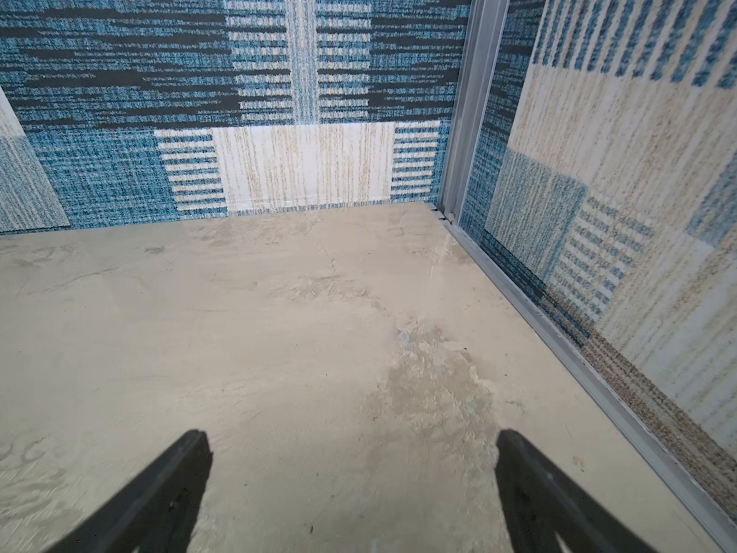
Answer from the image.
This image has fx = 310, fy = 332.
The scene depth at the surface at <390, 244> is 15.6 in.
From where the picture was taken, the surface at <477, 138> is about 17.9 in away.
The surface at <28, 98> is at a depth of 13.3 in.
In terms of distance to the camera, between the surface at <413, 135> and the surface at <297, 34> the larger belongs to the surface at <413, 135>.
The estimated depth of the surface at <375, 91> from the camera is 16.8 in.
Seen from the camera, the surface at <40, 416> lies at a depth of 8.1 in.
